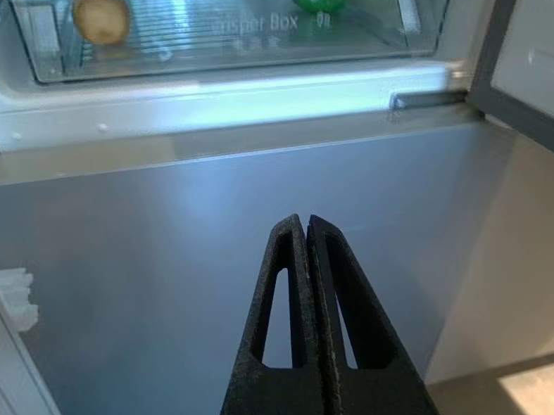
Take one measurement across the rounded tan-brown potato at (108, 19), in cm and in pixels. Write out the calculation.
Actual size ≈ 5.8 cm
Opposite edges: (74, 21), (130, 19)
Size in pixels = sqrt((130 - 74)^2 + (21 - 19)^2) = 56 px
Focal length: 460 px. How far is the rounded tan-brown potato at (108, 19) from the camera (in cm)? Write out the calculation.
Depth = focal length * actual size / size in pixels = 460 * 5.8 / 56 = 47.6 cm
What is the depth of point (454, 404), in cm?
108.4
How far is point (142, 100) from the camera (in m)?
0.467
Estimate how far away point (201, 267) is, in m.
0.529
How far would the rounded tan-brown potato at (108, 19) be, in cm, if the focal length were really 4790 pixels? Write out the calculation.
Depth = focal length * actual size / size in pixels = 4790 * 5.8 / 56 = 496.1 cm
